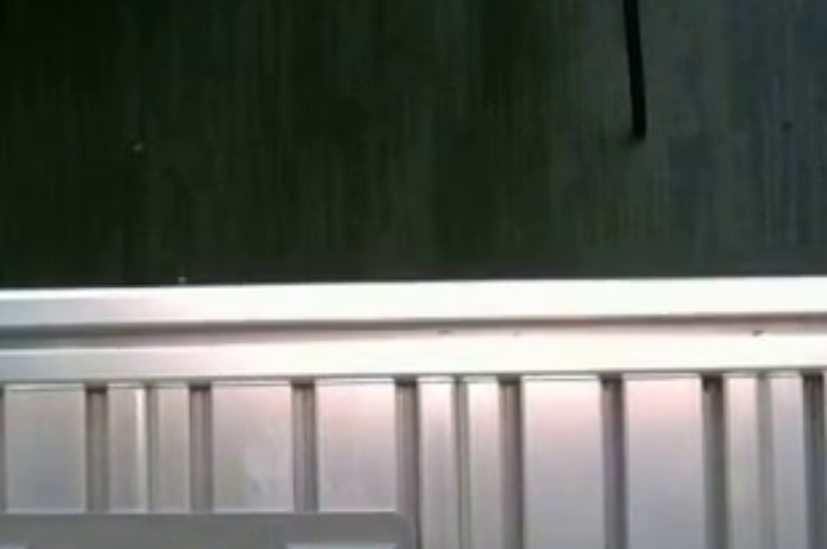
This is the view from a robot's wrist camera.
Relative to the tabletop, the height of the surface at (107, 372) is 0.0 cm.
